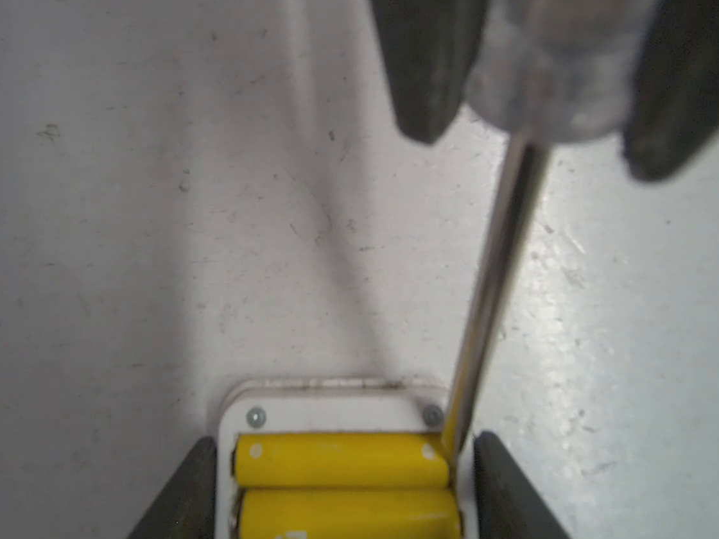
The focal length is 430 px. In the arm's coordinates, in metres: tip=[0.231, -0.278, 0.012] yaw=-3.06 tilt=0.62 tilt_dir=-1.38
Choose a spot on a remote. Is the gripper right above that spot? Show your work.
Remote: at (329, 412)
Where the gripper would land: (329, 463)
Error right in the picture ≈ 0.001 m
Error up in the picture ≈ 0.010 m
Picture right, in the arm's axes = (cos(yaw), sin(yaw)) = (cos(-3.06), sin(-3.06)) = (-0.997, -0.082)
Picture up, in the arm's axes = (-sin(yaw), cos(yaw)) = (0.082, -0.997)
Move = error right × picture right + error up × picture up = 0.001 × (-0.997, -0.082) + 0.010 × (0.082, -0.997) = (0.000, -0.010) m
Goal = tip + move = (0.231, -0.278) + (0.000, -0.010) = (0.231, -0.288) m
Distance to move = √(0.000² + (-0.010)²) = 0.010 m
Lined up (within 0.02 m)? 0.010 < 0.02, so yes
